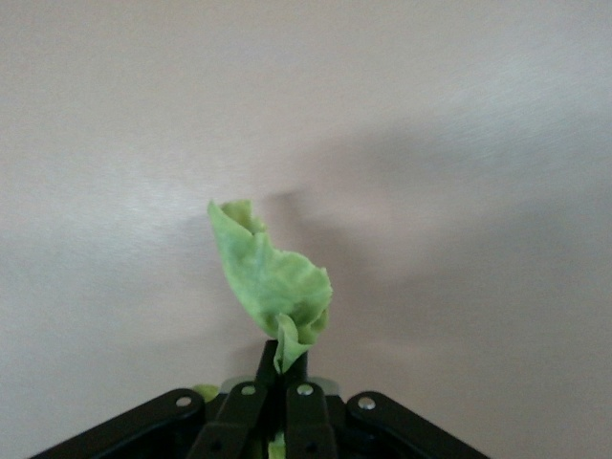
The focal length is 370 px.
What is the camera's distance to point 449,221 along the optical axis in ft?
0.635

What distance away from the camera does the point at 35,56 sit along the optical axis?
185 millimetres

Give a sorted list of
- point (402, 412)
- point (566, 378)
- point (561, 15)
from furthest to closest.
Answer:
1. point (566, 378)
2. point (561, 15)
3. point (402, 412)

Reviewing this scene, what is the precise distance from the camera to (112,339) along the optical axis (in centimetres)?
20.3

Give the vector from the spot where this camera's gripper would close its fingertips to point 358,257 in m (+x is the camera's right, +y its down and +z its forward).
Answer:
(0.036, -0.050, 0.032)

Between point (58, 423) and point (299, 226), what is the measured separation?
178 millimetres

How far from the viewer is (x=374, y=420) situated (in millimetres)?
103

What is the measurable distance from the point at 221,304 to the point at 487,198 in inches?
5.95

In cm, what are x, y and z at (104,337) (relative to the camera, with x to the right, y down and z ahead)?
(-11.3, 5.7, 20.3)

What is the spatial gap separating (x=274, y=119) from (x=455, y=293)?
13.2 centimetres

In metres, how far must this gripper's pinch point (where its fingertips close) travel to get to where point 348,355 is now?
0.050

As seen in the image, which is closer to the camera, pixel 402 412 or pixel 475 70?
pixel 402 412

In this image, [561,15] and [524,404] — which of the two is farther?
[524,404]

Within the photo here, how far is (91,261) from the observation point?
19.8cm

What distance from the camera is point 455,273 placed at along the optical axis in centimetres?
19.7

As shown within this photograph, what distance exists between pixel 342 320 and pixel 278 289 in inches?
2.64

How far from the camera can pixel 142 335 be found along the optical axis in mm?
203

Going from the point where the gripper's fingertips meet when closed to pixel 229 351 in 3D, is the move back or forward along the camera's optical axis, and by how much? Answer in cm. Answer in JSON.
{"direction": "forward", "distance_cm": 3.8}

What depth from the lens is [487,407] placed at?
0.676 feet

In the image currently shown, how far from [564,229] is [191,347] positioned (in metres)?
0.209

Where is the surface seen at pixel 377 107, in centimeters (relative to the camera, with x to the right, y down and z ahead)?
(3.4, -6.4, 18.7)

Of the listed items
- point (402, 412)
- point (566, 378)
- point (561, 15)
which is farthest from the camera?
point (566, 378)

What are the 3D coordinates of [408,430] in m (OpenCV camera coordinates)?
(0.027, 0.053, 0.098)

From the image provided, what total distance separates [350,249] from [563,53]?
0.144 meters

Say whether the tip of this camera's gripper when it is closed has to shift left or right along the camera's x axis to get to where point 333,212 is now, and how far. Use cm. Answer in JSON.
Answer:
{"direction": "right", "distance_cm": 2.3}

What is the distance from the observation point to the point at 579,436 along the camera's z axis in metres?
0.208

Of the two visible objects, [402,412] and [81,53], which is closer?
[402,412]
